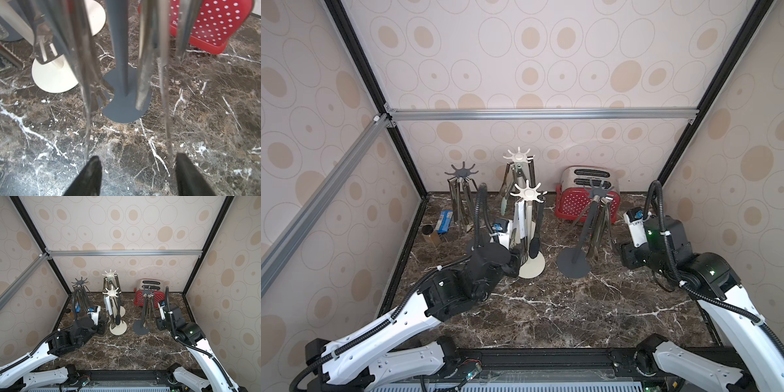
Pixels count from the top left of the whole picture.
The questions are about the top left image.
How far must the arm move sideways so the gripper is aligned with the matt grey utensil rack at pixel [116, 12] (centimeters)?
1.8 cm left
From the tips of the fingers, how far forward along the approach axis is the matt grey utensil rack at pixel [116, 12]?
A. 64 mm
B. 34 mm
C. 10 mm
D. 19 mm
A.
